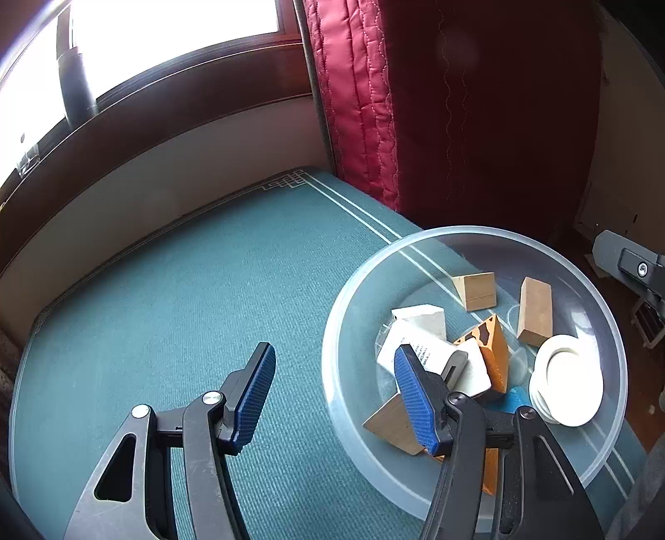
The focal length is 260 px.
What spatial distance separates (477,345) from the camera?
11.3 cm

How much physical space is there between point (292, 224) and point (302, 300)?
132mm

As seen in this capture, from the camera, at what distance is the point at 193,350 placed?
19.1 cm

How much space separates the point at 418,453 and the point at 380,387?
51mm

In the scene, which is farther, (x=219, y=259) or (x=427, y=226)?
(x=427, y=226)

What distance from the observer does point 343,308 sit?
161 millimetres

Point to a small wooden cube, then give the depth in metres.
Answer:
(476, 291), 0.177 metres

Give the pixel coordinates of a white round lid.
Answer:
(570, 386)

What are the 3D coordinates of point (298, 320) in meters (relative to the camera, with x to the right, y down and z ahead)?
(-0.028, 0.031, 0.201)

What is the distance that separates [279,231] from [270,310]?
126 mm

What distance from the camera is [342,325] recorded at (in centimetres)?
15.3

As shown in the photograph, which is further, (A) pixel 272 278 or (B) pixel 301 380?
(A) pixel 272 278

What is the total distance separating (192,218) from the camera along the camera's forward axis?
392 mm

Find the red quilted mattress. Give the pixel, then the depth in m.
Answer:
(457,116), 0.227 m

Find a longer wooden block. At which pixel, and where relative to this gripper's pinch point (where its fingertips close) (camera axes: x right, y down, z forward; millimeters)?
[536, 312], offset (153, -12, 15)

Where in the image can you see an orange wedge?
(495, 353)

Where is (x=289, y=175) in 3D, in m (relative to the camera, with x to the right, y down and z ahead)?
(-0.081, -0.198, 0.446)

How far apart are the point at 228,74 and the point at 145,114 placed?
153 millimetres

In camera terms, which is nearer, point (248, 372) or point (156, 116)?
point (248, 372)

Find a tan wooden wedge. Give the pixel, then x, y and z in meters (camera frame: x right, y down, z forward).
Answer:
[393, 424], at (0.029, 0.069, 0.107)

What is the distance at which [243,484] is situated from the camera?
11.2 cm

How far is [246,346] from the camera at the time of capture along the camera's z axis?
7.42 inches

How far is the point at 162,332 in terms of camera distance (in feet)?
0.692
